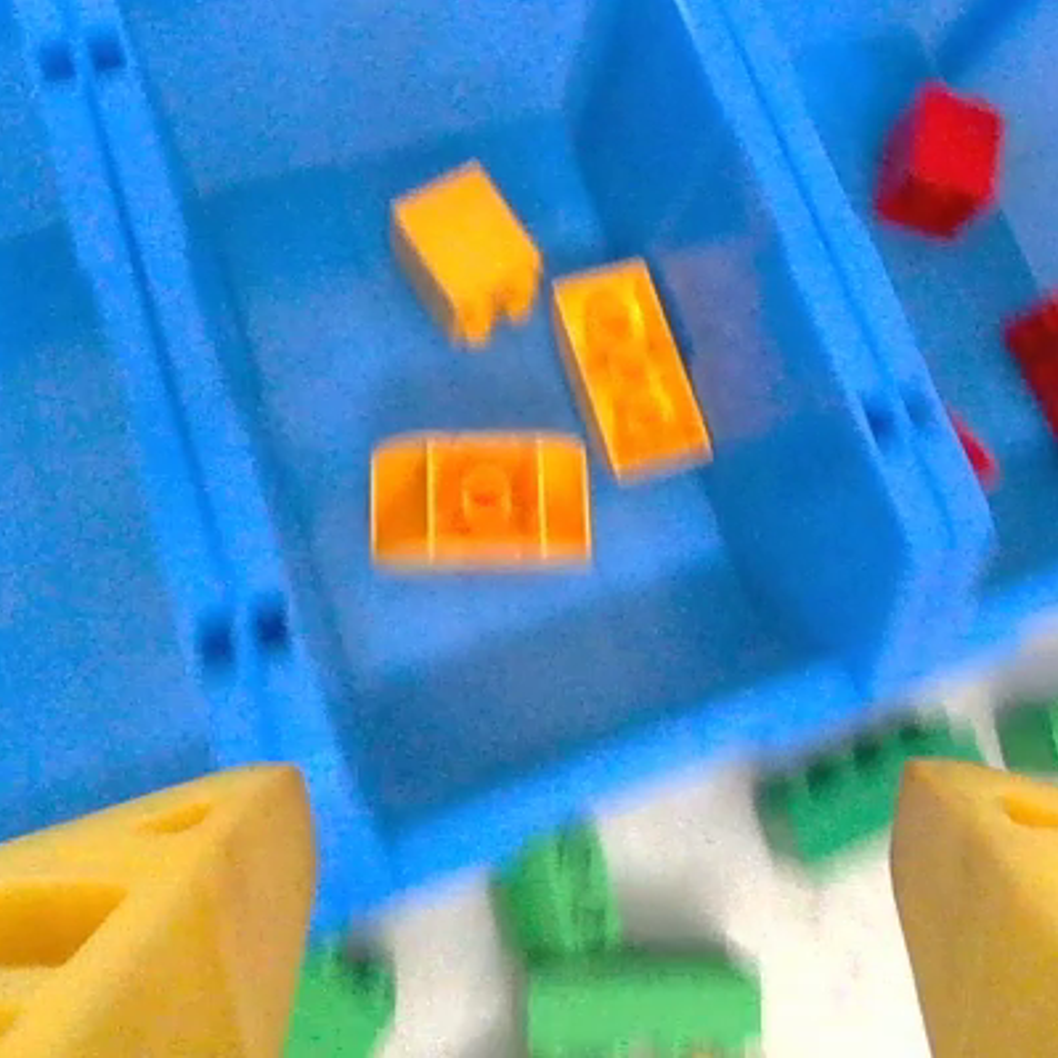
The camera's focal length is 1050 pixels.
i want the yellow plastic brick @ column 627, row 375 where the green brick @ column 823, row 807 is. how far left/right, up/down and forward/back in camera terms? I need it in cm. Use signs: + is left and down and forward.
[-5.5, 12.4, -3.5]
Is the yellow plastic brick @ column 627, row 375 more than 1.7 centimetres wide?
yes
